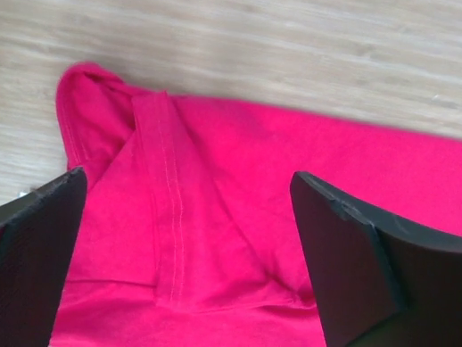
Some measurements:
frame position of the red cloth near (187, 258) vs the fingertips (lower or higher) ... Lower.
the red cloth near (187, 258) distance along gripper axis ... 2cm.
